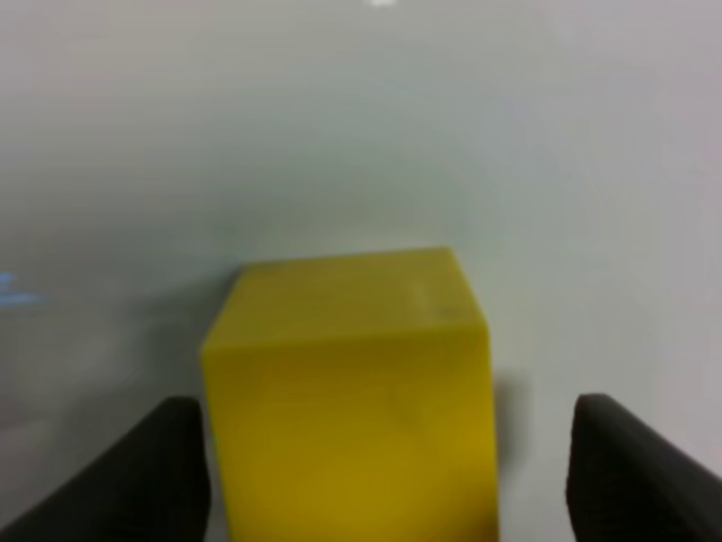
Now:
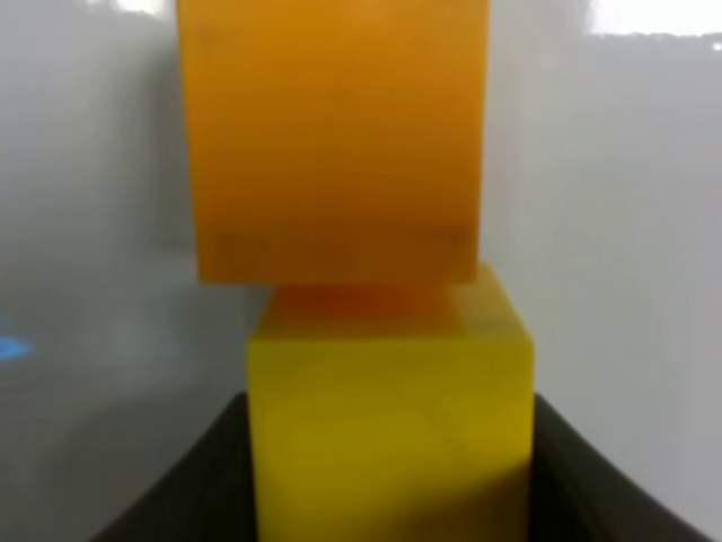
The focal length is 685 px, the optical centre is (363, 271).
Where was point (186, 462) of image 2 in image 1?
on the gripper
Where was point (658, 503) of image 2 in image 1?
on the gripper
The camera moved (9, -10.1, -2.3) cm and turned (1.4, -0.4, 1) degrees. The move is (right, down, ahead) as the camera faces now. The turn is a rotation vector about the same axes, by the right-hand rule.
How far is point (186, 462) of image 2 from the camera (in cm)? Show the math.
Match in image 1: it moves with the camera, so can't triangulate
Depth ≈ 11.0 cm
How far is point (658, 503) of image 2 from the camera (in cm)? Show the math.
Match in image 1: it moves with the camera, so can't triangulate
Depth ≈ 8.8 cm
